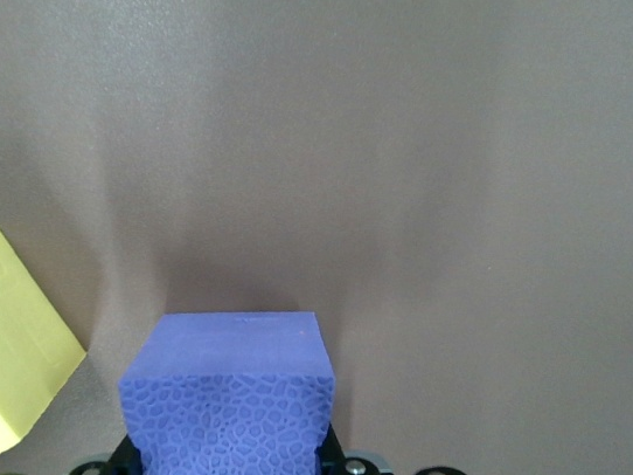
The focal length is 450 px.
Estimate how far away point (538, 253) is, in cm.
18.2
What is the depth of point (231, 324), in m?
0.163
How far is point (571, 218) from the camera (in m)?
0.179
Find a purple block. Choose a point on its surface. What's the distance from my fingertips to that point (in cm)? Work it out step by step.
Where the fingertips would meet: pixel (234, 426), depth ≈ 16.4 cm
Purple block: pixel (227, 393), depth ≈ 12.0 cm
Forward = object depth − fingertip depth = 12.0 − 16.4 = -4.4 cm
Right of the fingertips ≈ 0.1 cm
Down from the fingertips ≈ -2.5 cm
Distance = √(forward² + right² + down²) = √((-4.4)² + 0.1² + (-2.5)²) = 5.1 cm
